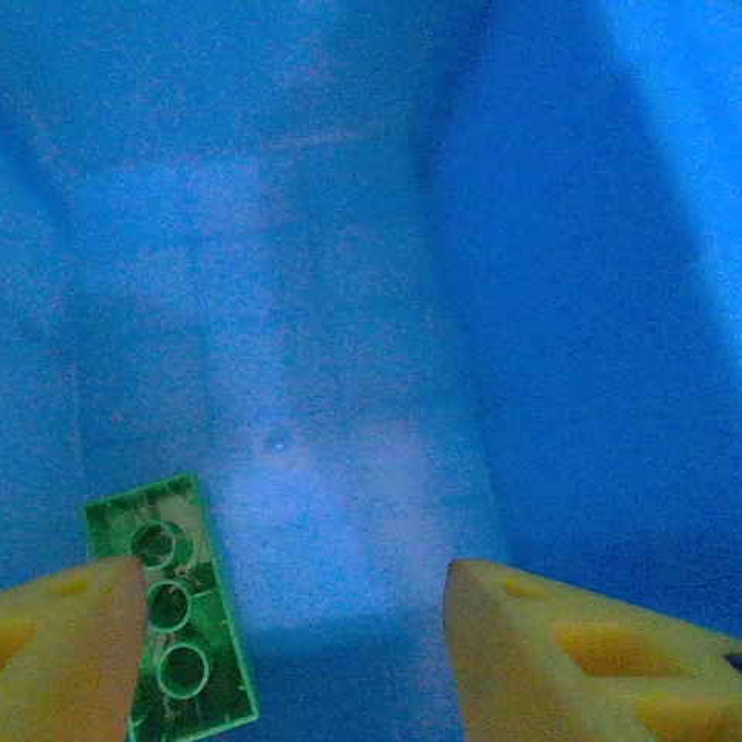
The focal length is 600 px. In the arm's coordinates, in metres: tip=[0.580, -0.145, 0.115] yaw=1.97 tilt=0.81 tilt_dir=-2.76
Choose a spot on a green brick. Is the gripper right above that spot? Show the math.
Green brick: at (197, 694)
Where the gripper would land: (290, 587)
Error right in the picture: about -0.024 m
Error up in the picture: about -0.026 m
Picture right, in the arm's axes = (cos(yaw), sin(yaw)) = (cos(1.97), sin(1.97)) = (-0.389, 0.921)
Picture up, in the arm's axes = (-sin(yaw), cos(yaw)) = (-0.921, -0.389)
Move = error right * picture right + error up * picture up = -0.024 * (-0.389, 0.921) + (-0.026) * (-0.921, -0.389) = (0.033, -0.012) m
Goal = tip + move = (0.580, -0.145) + (0.033, -0.012) = (0.613, -0.157) m
Distance to move = sqrt(0.033^2 + (-0.012)^2) = 0.035 m
Lined up (within 0.02 m)? 0.035 >= 0.02, so no
